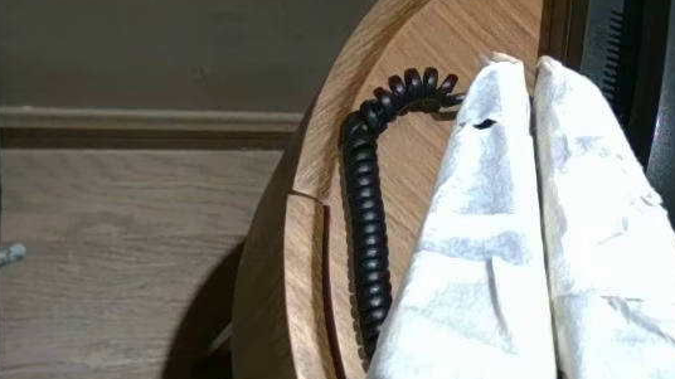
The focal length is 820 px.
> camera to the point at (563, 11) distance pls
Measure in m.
0.392 m.
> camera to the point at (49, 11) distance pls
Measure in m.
0.637 m.
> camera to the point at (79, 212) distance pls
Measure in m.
0.904 m.
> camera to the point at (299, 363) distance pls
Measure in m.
0.328 m.
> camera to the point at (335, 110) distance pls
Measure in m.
0.372 m.
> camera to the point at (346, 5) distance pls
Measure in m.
0.675 m.
